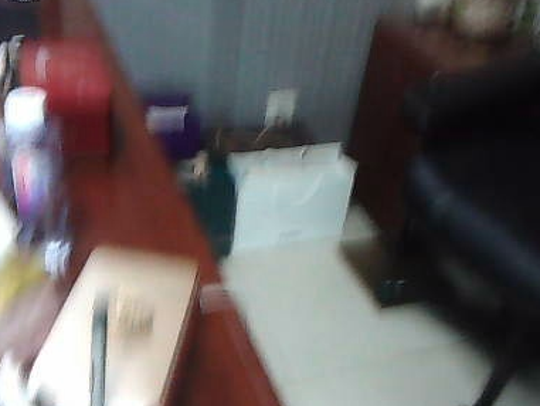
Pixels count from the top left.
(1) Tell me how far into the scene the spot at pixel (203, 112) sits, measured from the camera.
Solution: 182 cm
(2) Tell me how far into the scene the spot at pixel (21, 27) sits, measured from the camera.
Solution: 115 cm
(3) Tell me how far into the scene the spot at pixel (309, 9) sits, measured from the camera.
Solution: 174 cm
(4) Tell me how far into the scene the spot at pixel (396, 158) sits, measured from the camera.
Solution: 180 cm
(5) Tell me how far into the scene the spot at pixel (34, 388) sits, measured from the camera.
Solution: 41 cm
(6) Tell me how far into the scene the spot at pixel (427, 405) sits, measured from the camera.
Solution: 148 cm
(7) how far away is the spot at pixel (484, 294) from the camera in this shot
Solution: 179 cm
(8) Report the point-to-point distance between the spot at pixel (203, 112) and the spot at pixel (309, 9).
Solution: 41 cm
